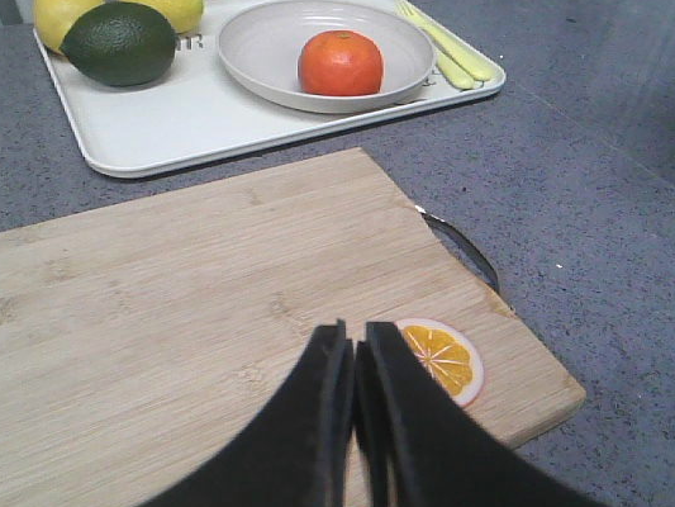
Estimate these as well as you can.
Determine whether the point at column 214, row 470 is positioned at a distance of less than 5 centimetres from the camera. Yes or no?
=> No.
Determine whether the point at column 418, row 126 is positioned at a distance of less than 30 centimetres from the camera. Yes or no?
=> No.
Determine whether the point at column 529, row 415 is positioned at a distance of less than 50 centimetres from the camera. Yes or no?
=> Yes.
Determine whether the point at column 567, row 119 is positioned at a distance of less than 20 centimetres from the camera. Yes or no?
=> No.
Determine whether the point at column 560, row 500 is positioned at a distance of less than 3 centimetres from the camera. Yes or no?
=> No.
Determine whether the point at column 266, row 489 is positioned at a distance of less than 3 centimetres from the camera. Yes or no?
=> No.
